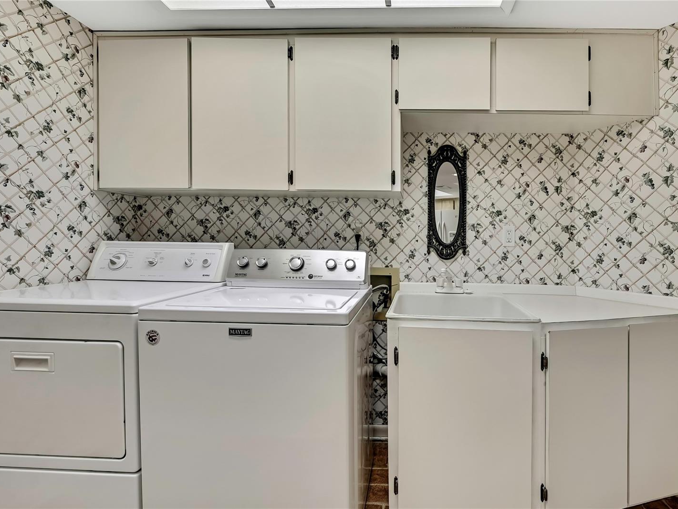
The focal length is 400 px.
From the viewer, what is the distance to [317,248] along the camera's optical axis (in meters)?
2.31

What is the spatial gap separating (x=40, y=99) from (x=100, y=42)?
46 cm

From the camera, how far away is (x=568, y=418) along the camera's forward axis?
1.46 metres

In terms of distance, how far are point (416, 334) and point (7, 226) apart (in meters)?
1.68

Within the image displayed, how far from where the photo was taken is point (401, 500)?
1524mm

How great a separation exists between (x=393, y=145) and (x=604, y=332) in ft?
3.85

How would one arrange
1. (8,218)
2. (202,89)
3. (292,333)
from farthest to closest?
(202,89), (8,218), (292,333)

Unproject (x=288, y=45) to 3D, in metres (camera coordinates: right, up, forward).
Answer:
(-0.24, 1.00, 1.91)

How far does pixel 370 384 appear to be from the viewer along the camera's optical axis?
2042 mm

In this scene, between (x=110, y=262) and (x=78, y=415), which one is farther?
(x=110, y=262)

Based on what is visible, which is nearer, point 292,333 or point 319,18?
point 292,333

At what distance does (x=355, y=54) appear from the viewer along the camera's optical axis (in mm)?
1858

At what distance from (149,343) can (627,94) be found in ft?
7.49

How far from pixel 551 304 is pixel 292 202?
1.47m

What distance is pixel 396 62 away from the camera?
1859mm

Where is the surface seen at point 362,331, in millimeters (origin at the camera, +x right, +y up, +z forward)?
(100, -324, 1665)

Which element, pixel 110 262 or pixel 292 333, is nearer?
pixel 292 333

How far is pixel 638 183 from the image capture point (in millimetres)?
1853

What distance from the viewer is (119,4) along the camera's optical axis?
1.75m

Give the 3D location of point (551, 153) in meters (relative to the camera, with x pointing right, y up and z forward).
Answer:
(1.20, 0.57, 2.19)

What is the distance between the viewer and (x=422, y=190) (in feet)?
7.43

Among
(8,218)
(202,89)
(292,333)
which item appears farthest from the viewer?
(202,89)

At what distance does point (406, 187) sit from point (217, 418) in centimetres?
153
